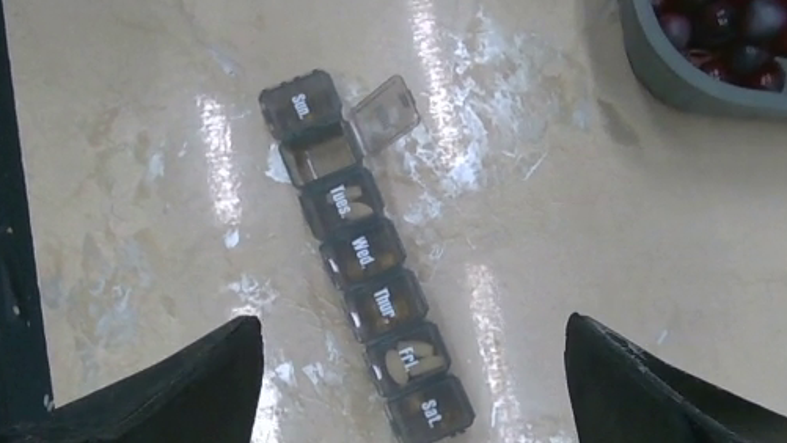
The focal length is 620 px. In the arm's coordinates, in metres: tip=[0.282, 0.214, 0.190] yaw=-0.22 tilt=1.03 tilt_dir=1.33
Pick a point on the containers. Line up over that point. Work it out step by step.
Containers: at (360, 280)
Where the gripper would land: (410, 339)
Gap right in the picture ≈ -0.025 m
Gap up in the picture ≈ 0.029 m
Picture right, in the arm's axes = (cos(yaw), sin(yaw)) = (cos(-0.22), sin(-0.22)) = (0.976, -0.218)
Picture up, in the arm's axes = (-sin(yaw), cos(yaw)) = (0.218, 0.976)
Move = gap right × picture right + gap up × picture up = -0.025 × (0.976, -0.218) + 0.029 × (0.218, 0.976) = (-0.018, 0.034) m
Target = tip + move = (0.282, 0.214) + (-0.018, 0.034) = (0.264, 0.248) m
Length of the move = √((-0.018)² + 0.034²) = 0.038 m
Already lined up (within 0.02 m)? 0.038 ≥ 0.02, so no
